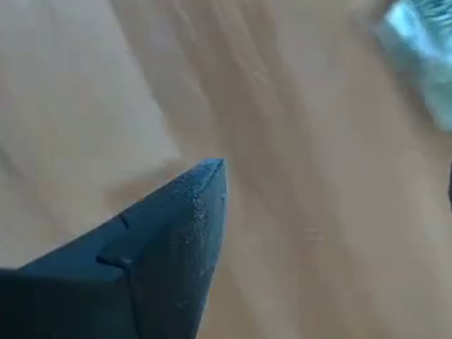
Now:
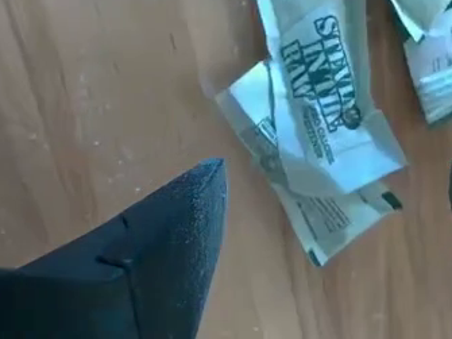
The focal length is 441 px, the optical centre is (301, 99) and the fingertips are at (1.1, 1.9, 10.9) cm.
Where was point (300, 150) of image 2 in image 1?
[434, 51]
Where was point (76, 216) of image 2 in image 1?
[295, 125]
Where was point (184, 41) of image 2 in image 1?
out of view
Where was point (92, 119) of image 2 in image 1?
[294, 58]
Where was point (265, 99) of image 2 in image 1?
[408, 22]
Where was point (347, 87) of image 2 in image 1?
out of view
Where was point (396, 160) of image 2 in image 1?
out of view
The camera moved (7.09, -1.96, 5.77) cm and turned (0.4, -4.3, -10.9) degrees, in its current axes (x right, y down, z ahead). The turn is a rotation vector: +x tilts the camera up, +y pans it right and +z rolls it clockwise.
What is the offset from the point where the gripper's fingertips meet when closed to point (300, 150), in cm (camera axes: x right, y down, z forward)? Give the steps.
Same point in image 1: (434, 51)
Lens distortion: small
With the camera's turn undone = (434, 51) rotated by (-0.4, 4.3, 10.9) degrees = (477, 83)
Parallax in x = 477 - 300 = 177 px
Pixels from centre = 477 - 301 = 176 px
Depth = (focal length * move right - pixels from centre * move ahead) / parallax = (441 * 7.09 - 176 * 5.77) / 177 = (3126.69 - 1015.52) / 177 = 2111.17 / 177 = 11.9 cm
Right of the camera = (x - centre x) * depth / focal length = (300 - 301) * 11.9 / 441 = 0.0 cm
Down from the camera = (y - centre y) * depth / focal length = (150 - 99) * 11.9 / 441 = 1.4 cm
Offset = (right, down, depth) - fingertips = (0.0, 1.4, 11.9) - (1.1, 1.9, 10.9) = (-1.1, -0.5, 1.0) cm
Would the fingertips close on that exact spot? maybe
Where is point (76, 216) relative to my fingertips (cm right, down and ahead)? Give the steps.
Same point in image 1: (295, 125)
Lens distortion: small
With the camera's turn undone = (295, 125) rotated by (-0.4, 4.3, 10.9) degrees = (323, 130)
Parallax in x = 323 - 76 = 247 px
Pixels from centre = 323 - 301 = 22 px
Depth = (focal length * move right - pixels from centre * move ahead) / parallax = (441 * 7.09 - 22 * 5.77) / 247 = (3126.69 - 126.94) / 247 = 2999.75 / 247 = 12.1 cm
Right of the camera = (x - centre x) * depth / focal length = (76 - 301) * 12.1 / 441 = -6.2 cm
Down from the camera = (y - centre y) * depth / focal length = (216 - 99) * 12.1 / 441 = 3.2 cm
Offset = (right, down, depth) - fingertips = (-6.2, 3.2, 12.1) - (1.1, 1.9, 10.9) = (-7.3, 1.3, 1.2) cm
Would the fingertips close on that exact spot? no
